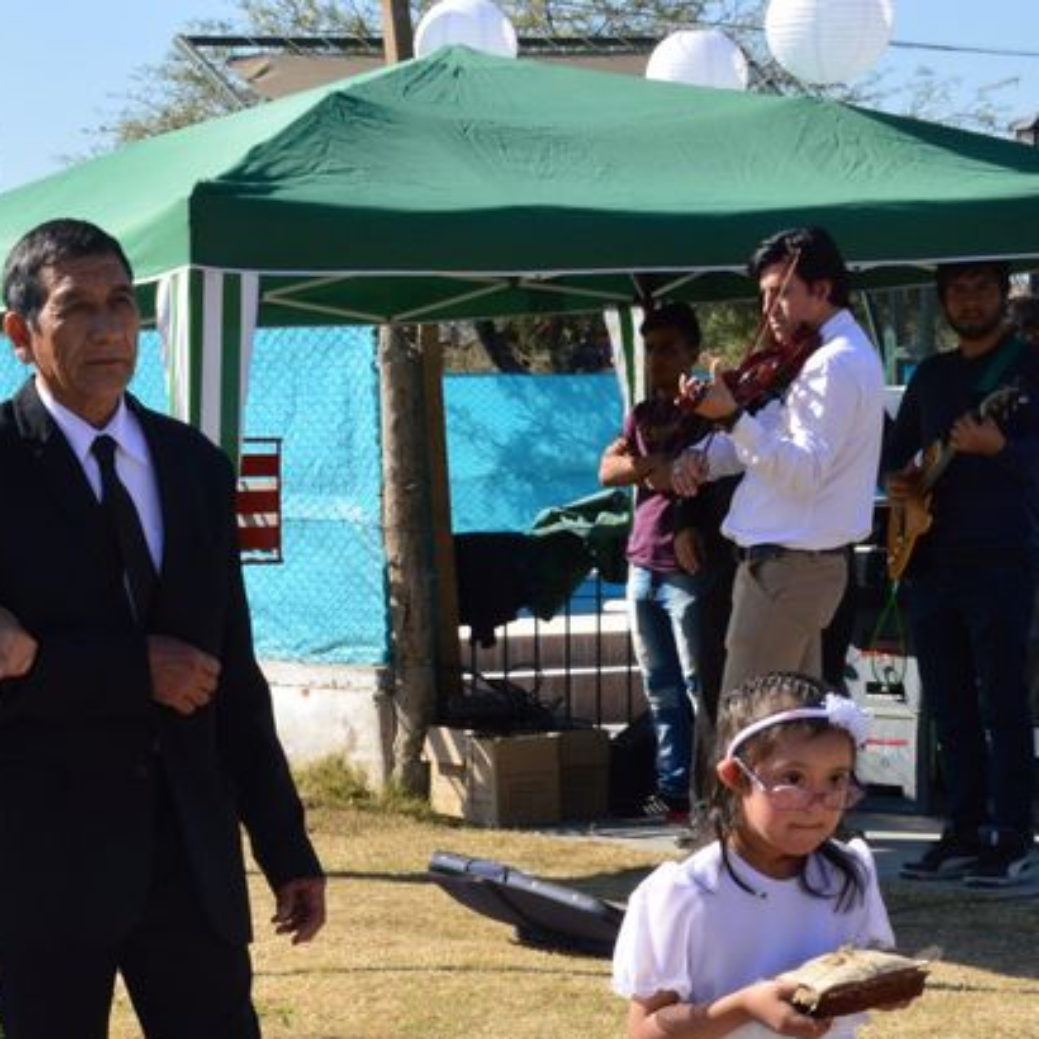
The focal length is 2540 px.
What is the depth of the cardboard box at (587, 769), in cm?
1107.0
